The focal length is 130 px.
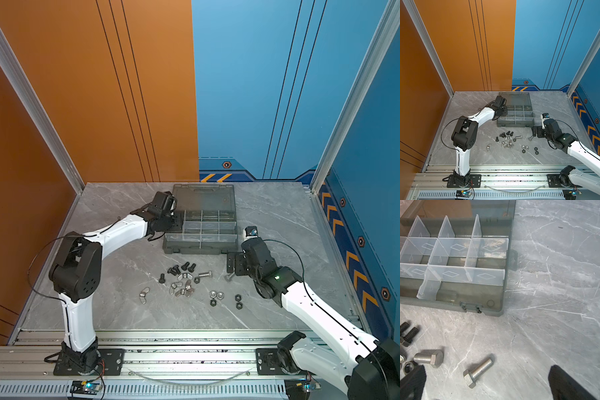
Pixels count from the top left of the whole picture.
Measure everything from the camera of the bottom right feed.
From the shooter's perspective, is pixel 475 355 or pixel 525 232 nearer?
pixel 475 355

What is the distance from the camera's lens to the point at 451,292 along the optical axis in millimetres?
267

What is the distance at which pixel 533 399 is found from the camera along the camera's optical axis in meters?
0.20

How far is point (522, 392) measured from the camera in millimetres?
206

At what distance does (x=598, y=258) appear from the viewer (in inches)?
11.16

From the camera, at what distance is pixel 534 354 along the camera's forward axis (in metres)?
0.23

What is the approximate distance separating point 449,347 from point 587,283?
0.945ft

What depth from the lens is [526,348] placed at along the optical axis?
8.96 inches

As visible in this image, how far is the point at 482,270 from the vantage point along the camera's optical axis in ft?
0.72

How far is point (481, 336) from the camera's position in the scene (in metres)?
0.24

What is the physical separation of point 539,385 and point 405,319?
28.2 centimetres

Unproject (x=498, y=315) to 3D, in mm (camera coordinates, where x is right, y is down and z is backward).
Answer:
(-4, 26, -232)

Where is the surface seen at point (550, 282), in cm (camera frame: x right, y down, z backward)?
(9.9, -3.4, -26.9)

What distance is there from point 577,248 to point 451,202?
370 mm

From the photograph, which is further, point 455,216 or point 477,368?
point 455,216

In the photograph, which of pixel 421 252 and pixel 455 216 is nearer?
pixel 421 252

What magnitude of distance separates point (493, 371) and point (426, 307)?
18.4cm
